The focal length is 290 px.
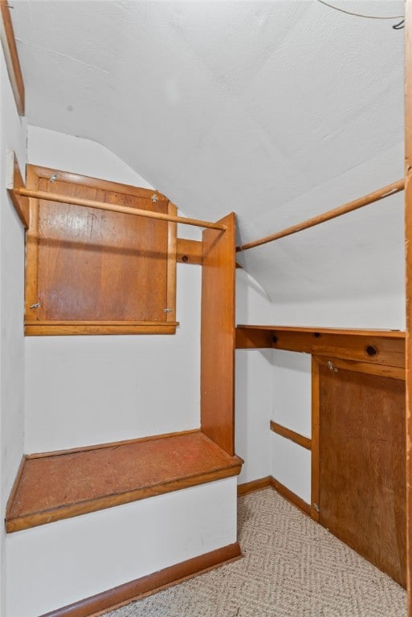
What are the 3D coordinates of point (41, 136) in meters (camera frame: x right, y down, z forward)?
(-0.94, -0.98, 1.67)

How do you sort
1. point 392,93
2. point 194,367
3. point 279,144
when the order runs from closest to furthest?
point 392,93 < point 279,144 < point 194,367

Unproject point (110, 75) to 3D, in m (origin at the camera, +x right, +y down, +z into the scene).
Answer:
(-0.43, -1.05, 1.31)

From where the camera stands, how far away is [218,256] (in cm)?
184

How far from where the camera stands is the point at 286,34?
0.95 m

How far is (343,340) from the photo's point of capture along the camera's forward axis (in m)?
1.73

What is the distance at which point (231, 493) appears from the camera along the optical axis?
5.24ft

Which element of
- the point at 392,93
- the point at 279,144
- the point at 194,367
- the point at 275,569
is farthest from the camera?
the point at 194,367

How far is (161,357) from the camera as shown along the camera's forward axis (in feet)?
6.42

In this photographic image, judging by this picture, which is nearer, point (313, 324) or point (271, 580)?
point (271, 580)

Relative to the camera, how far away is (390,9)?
81cm

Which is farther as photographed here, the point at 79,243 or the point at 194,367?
the point at 194,367

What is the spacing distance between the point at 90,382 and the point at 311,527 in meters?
1.65

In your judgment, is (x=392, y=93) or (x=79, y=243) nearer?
(x=392, y=93)

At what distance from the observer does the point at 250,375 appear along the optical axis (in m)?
2.26

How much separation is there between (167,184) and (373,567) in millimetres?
2444

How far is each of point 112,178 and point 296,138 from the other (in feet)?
3.87

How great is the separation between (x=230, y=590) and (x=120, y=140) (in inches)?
96.1

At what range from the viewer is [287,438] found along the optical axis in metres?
2.18

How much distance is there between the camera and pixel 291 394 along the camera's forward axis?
85.0 inches

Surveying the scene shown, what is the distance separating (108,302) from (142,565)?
1.36 metres

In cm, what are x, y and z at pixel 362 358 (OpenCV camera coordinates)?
(86, 28, 161)

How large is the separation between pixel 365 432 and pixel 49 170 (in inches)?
91.1
